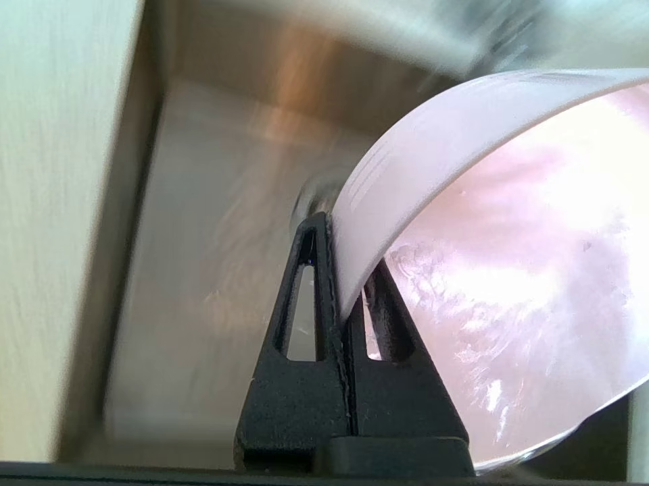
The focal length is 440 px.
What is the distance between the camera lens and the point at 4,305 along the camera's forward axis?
24.7cm

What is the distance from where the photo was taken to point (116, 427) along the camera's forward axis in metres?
0.444

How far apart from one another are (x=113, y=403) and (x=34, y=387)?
0.222 m

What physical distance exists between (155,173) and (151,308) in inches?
6.18

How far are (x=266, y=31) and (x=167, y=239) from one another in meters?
0.252

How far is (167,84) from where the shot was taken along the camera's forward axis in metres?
0.486

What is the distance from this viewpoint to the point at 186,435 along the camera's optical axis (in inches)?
18.55

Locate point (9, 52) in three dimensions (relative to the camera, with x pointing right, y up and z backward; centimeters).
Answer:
(-20.0, 12.2, -26.2)

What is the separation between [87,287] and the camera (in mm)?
271

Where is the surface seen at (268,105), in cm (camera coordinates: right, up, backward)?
(-6.5, 15.8, -50.4)

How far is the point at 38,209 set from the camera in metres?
0.260

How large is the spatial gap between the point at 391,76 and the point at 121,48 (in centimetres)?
24.7

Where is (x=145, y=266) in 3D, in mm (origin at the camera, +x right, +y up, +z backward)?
(-204, -27, -485)

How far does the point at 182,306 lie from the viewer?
0.493m

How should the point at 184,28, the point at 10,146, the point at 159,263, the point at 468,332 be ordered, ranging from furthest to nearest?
1. the point at 159,263
2. the point at 184,28
3. the point at 10,146
4. the point at 468,332

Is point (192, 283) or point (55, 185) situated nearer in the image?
point (55, 185)

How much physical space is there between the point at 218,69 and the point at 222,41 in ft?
0.153

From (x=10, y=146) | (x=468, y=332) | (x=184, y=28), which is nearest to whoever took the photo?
(x=468, y=332)

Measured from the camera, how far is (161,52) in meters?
0.406

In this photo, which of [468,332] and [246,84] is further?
[246,84]

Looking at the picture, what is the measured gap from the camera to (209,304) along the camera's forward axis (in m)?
0.505

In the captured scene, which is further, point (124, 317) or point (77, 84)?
point (124, 317)

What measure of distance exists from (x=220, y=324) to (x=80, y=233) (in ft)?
0.853
